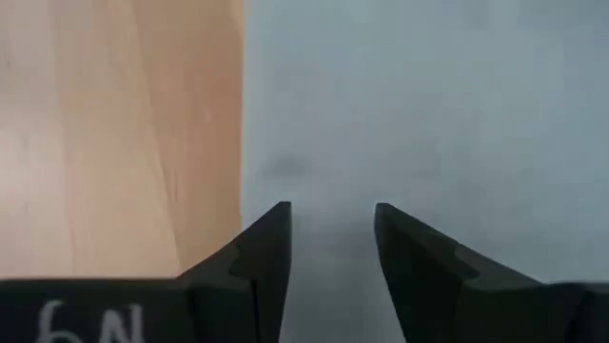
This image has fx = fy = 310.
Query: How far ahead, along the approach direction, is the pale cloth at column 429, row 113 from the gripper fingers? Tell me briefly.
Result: Something like 27 millimeters.
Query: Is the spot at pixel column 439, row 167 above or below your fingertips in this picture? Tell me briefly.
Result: The spot at pixel column 439, row 167 appears above the fingertips in the picture.
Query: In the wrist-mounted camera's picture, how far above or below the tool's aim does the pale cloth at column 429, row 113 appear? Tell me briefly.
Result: Offset is 35 millimeters up.
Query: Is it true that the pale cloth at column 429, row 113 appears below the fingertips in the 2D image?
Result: No.
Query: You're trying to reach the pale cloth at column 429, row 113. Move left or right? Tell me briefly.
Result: Right!
